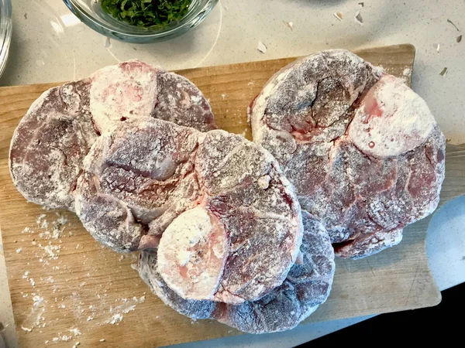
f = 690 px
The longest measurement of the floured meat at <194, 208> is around 125 millimetres.
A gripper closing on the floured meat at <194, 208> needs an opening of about 85 millimetres.
